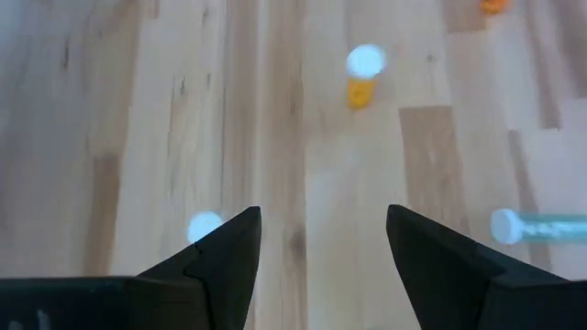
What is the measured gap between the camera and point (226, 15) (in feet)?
1.021

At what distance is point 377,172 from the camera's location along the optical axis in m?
0.259

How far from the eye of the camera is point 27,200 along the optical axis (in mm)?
285

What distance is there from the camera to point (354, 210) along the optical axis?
0.833 ft

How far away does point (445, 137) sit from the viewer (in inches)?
10.25

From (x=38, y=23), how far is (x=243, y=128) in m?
0.276

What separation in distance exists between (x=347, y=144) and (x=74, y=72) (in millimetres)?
297

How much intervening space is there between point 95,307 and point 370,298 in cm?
23.4

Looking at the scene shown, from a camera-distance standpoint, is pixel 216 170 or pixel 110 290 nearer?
pixel 110 290

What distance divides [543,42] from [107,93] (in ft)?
1.395

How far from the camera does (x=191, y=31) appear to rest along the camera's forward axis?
310mm

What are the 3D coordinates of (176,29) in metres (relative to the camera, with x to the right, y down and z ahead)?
(-0.127, -0.147, 0.313)

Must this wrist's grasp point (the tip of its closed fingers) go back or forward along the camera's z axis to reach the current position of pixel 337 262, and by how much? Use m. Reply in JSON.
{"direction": "forward", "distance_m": 0.136}

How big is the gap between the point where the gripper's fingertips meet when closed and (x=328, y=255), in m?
0.149

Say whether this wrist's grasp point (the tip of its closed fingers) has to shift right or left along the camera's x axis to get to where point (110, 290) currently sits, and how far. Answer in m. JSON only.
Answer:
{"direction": "left", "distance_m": 0.033}

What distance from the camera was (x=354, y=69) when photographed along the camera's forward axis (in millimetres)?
215

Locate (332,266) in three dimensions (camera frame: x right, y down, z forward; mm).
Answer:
(30, 82, 245)

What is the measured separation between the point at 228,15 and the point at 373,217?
252 millimetres

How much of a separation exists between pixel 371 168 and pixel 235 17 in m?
0.210

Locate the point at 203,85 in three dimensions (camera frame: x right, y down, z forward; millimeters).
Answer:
(-93, -82, 295)

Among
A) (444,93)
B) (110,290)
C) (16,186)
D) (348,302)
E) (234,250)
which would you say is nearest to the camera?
(110,290)

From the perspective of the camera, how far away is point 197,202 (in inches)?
10.57

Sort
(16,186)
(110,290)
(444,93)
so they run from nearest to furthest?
(110,290)
(444,93)
(16,186)

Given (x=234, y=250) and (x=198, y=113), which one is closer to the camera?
(x=234, y=250)

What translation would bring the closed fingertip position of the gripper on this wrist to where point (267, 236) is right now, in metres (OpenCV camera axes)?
(-0.035, 0.041, 0.146)

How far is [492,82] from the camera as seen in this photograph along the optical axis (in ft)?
0.876

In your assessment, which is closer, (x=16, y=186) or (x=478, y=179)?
(x=478, y=179)
